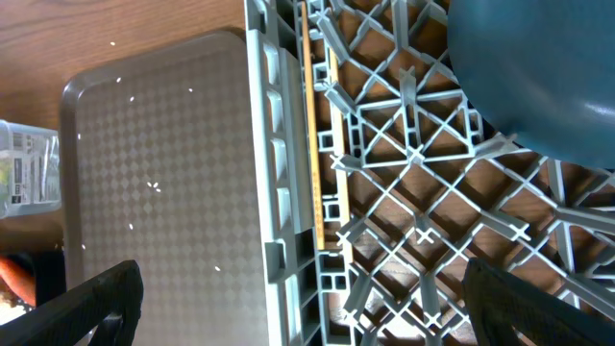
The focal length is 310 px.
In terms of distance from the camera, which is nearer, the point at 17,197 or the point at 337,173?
the point at 337,173

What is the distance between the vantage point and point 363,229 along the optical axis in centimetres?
27.7

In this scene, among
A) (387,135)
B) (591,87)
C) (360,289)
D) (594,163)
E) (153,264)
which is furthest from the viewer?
(153,264)

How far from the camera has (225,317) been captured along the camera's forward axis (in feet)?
1.126

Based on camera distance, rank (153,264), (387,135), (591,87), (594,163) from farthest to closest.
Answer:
(153,264), (387,135), (594,163), (591,87)

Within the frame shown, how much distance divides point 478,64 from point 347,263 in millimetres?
190

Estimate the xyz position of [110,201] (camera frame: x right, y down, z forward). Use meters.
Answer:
(-0.252, 0.039, 0.403)

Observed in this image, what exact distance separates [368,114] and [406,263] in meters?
0.139

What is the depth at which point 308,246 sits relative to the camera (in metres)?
0.296

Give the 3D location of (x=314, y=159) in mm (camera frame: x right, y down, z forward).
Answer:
(10, -12, 296)

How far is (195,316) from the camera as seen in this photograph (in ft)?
1.167

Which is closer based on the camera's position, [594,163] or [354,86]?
[594,163]

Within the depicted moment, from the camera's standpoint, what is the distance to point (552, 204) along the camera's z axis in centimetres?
23.9

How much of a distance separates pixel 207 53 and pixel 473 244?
1.119 ft

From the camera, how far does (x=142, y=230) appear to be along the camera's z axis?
384 mm

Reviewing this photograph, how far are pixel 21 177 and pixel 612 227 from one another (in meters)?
0.583

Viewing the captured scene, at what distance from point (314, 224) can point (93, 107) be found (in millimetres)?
347

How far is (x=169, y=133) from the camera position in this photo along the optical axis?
0.376 meters

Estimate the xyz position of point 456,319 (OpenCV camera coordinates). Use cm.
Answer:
(12.7, 12.4, 25.8)

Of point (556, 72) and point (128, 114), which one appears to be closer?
point (556, 72)

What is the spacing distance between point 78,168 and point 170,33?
225 millimetres

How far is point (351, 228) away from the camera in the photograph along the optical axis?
23.3 centimetres

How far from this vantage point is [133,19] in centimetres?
40.5
